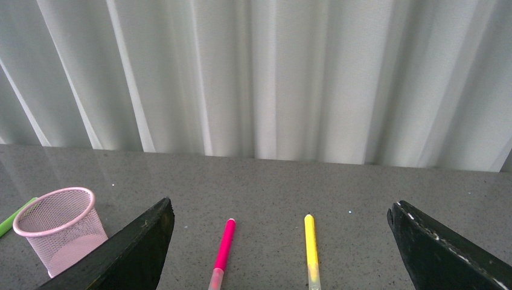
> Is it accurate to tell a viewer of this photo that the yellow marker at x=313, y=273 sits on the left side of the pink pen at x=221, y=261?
No
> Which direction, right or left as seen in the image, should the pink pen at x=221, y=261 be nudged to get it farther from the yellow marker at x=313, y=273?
Left
